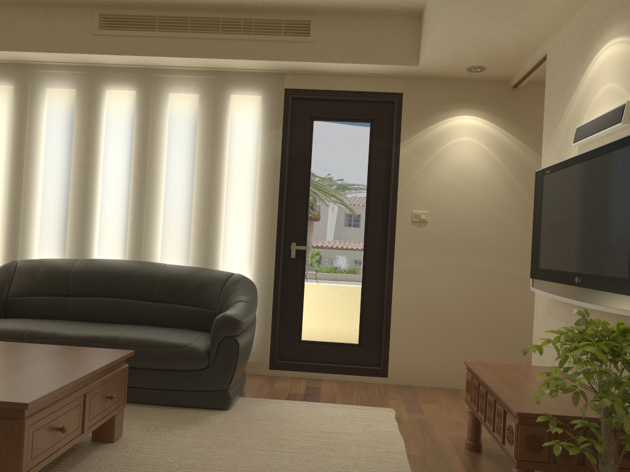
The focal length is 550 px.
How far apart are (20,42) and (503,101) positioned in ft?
13.3

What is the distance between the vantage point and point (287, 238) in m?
4.69

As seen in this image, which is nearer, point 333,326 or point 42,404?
point 42,404

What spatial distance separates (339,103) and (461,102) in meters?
1.02

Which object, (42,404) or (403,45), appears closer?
(42,404)

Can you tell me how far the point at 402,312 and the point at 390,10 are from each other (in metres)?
2.44

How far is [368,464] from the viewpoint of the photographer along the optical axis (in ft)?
9.38

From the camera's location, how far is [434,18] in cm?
356

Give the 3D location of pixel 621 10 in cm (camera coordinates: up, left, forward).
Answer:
(111, -150, 268)

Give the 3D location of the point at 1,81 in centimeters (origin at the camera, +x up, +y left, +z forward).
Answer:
(137, 277, 482)

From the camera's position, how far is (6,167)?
4800 mm

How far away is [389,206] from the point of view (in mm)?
4623

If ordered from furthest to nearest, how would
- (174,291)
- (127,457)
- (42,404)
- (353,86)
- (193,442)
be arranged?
(353,86) → (174,291) → (193,442) → (127,457) → (42,404)

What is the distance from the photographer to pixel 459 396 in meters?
4.31

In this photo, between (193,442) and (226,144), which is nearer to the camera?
(193,442)

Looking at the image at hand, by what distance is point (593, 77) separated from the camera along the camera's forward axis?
2946 millimetres

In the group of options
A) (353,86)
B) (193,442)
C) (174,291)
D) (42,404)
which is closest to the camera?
(42,404)

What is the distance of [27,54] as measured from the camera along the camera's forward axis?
458 centimetres

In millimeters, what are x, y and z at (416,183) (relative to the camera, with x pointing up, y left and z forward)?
(445, -855, 4611)

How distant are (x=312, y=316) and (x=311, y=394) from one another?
2.45 feet

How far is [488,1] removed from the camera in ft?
10.3

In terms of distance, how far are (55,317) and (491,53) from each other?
3.88 meters

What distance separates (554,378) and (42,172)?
4415 mm
